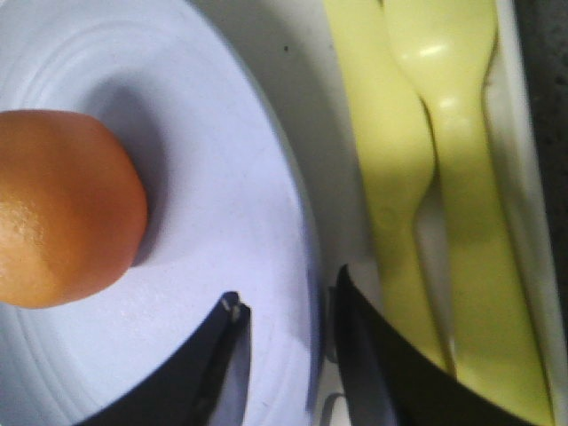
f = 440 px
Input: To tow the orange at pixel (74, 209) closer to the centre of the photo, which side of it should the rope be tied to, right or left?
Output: right
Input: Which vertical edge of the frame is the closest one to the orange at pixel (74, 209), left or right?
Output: left
